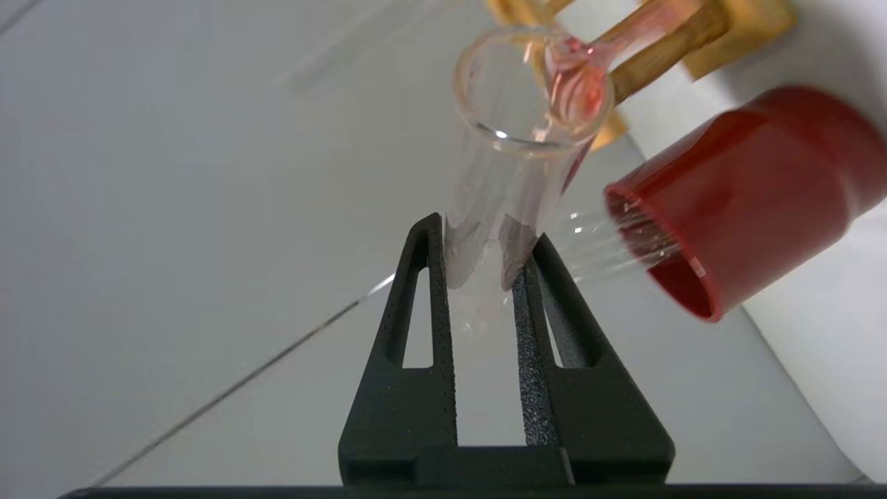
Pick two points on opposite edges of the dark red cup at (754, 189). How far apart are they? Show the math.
True size ≈ 7.3 cm
Endpoints: (709, 121), (803, 262)
Size in the image = √((803 − 709)² + (262 − 121)²) = 169 px
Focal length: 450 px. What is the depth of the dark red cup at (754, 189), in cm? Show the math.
Depth = focal length × true size ÷ size in the image = 450 × 7.3 ÷ 169 = 19.4 cm
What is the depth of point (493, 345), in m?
0.434
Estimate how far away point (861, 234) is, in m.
0.219
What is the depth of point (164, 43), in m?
0.412
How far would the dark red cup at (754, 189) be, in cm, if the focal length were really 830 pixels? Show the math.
Depth = focal length × true size ÷ size in the image = 830 × 7.3 ÷ 169 = 35.9 cm
